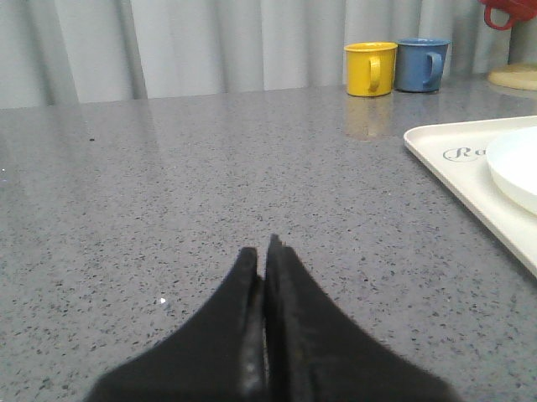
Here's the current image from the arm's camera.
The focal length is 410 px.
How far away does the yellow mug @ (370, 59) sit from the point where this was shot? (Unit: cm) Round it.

58 centimeters

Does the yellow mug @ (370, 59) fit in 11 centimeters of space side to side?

yes

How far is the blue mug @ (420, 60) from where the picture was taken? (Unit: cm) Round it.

58 centimeters

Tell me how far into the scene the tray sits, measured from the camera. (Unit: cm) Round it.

40 centimeters

